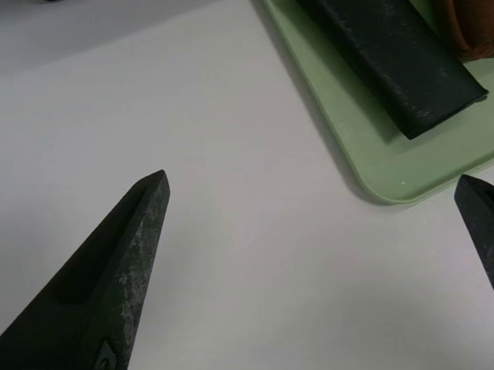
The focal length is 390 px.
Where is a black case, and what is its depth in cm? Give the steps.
Pixel: (424, 86)
Edge pixels: (351, 67), (418, 13)
Apparent size = √((418 - 351)² + (67 - 13)²) = 86 px
True size ≈ 6.8 cm
Depth = focal length × true size / apparent size = 390 × 6.8 / 86 = 30.8 cm
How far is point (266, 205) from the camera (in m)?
0.297
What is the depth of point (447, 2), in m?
0.305
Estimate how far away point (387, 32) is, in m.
0.295
